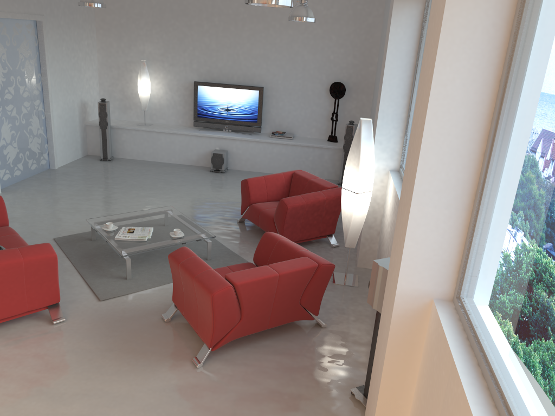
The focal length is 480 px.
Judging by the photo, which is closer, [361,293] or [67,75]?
[361,293]

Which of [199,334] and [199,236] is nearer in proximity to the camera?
[199,334]

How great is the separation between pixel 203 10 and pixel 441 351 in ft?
27.4

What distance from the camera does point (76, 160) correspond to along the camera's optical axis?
30.3 ft

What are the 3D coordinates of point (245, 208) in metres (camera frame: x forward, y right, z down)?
(6.48, -0.43, 0.01)

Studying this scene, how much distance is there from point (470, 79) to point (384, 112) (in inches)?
112

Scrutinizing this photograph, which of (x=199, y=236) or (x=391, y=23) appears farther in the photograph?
(x=199, y=236)

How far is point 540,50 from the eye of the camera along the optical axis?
6.10 feet

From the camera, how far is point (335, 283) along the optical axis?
5228 millimetres

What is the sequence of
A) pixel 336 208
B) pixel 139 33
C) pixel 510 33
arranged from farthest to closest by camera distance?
pixel 139 33, pixel 336 208, pixel 510 33

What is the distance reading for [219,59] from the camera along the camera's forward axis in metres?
9.31

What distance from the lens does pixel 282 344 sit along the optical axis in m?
4.13

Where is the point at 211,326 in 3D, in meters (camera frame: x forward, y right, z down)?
(3.69, -0.51, 0.91)

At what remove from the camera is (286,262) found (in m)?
3.97

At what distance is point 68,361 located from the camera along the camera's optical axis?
3728 millimetres

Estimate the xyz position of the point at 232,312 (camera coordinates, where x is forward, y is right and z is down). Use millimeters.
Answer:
(3702, -344, 808)

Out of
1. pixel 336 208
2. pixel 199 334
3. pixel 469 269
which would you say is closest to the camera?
pixel 469 269

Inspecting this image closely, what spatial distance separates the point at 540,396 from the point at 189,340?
304 centimetres

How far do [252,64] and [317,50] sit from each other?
127 centimetres

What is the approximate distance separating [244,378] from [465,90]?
103 inches

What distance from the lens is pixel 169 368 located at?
12.3ft

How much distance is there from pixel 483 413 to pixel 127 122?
919cm

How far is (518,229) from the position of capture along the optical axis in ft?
6.16
